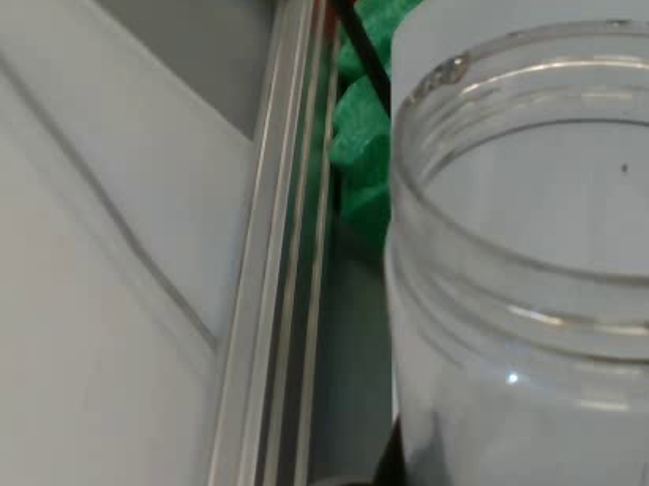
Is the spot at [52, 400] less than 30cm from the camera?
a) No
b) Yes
a
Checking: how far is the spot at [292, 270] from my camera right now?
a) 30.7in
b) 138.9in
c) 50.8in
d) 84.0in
a
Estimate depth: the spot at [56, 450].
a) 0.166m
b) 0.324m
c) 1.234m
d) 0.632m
d
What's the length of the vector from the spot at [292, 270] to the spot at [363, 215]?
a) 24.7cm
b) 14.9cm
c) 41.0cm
b
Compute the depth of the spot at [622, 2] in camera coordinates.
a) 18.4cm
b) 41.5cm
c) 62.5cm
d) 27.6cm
c
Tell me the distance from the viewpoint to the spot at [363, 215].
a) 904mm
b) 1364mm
a
